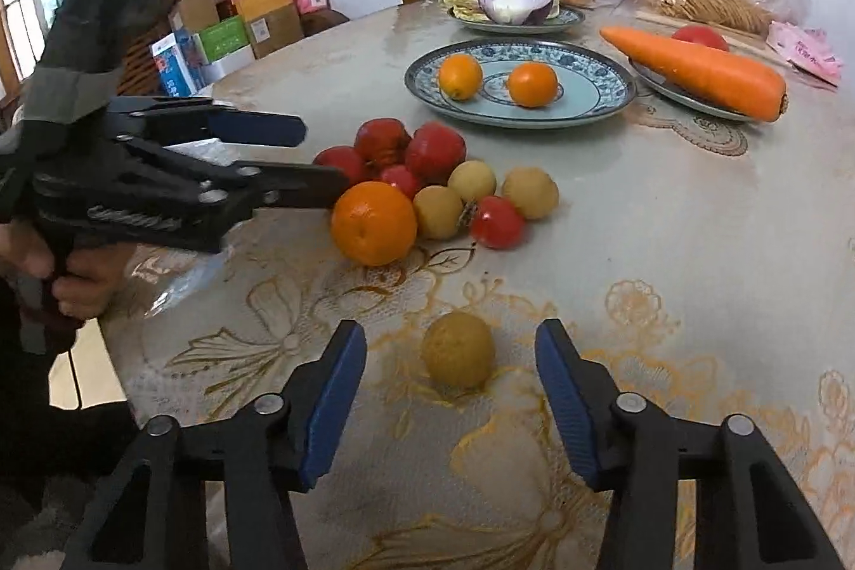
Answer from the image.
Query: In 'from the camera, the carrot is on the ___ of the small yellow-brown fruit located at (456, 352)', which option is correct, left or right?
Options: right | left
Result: right
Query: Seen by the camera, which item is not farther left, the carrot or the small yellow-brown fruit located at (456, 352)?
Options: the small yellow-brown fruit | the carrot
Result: the carrot
